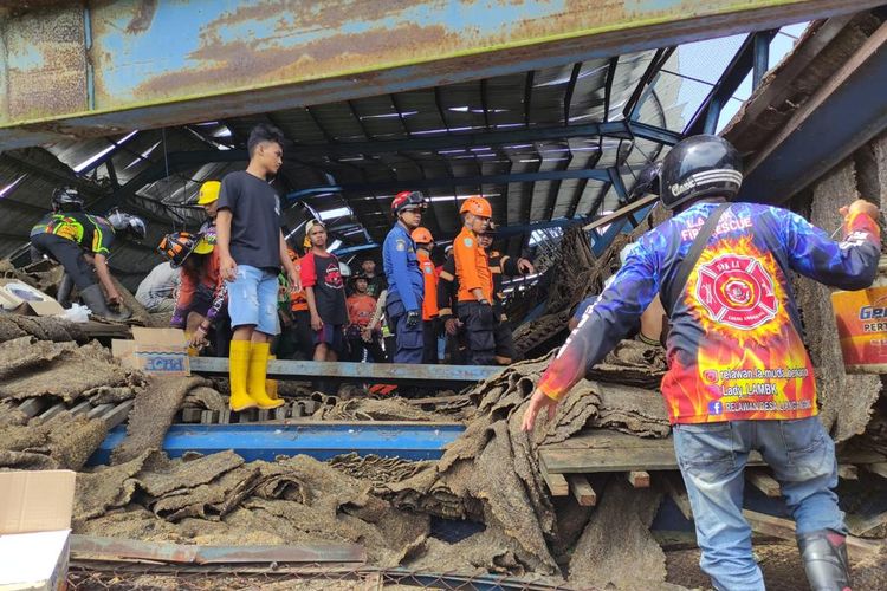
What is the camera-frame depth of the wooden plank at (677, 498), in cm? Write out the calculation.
Edge pixels: (669, 472), (687, 520)
True span across the line of sight ≈ 22.7 cm
Apparent span = √((687 − 669)² + (520 − 472)²) = 51 px
Focal length ≈ 680 px
Distance from the camera = focal length × true span / apparent span = 680 × 22.7 / 51 = 302.7 cm
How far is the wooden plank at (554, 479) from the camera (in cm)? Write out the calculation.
Edge pixels: (542, 461), (559, 496)
True span across the line of sight ≈ 16.4 cm
Apparent span = √((559 − 542)² + (496 − 461)²) = 39 px
Distance from the camera = focal length × true span / apparent span = 680 × 16.4 / 39 = 285.9 cm
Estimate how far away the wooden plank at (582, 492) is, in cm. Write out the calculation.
Edge pixels: (572, 474), (591, 506)
True span across the line of sight ≈ 15.6 cm
Apparent span = √((591 − 572)² + (506 − 474)²) = 37 px
Distance from the camera = focal length × true span / apparent span = 680 × 15.6 / 37 = 286.7 cm
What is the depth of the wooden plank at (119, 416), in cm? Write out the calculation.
Edge pixels: (103, 420), (134, 400)
True span across the line of sight ≈ 21.3 cm
Apparent span = √((134 − 103)² + (420 − 400)²) = 37 px
Distance from the camera = focal length × true span / apparent span = 680 × 21.3 / 37 = 391.5 cm
